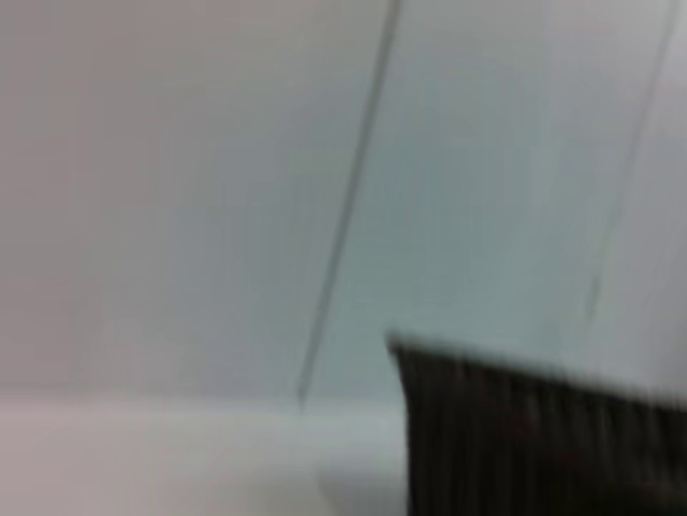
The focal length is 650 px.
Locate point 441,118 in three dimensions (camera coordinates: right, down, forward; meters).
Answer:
(0.100, -0.135, 0.625)

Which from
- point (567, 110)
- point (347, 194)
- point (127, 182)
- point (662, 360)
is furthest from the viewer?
point (662, 360)

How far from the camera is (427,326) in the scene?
682mm

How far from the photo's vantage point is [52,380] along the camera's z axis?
1.633 ft

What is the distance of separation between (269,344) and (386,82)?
257mm

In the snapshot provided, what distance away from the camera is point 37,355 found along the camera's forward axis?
489mm

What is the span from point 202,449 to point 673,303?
73.8cm

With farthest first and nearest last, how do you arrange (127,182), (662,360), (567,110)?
(662,360)
(567,110)
(127,182)

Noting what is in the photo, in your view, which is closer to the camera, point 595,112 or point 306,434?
point 306,434

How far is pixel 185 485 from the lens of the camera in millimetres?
436

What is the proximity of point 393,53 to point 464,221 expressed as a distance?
19.1cm

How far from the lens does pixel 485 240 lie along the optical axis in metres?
0.698

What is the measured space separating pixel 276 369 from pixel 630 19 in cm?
55.1

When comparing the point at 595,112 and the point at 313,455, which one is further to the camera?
the point at 595,112

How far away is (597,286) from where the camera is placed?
2.712 ft

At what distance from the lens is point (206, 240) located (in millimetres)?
534

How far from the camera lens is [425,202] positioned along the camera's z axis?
0.641 metres

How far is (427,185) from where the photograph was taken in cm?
63.7

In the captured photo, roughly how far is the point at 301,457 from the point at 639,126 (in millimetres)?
575

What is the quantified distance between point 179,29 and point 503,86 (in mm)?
333

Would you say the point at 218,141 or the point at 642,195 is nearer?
the point at 218,141

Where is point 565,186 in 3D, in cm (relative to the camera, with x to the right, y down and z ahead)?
(25.9, -8.4, 74.6)

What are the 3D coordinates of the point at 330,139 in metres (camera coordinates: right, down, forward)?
(-0.005, -0.106, 0.569)
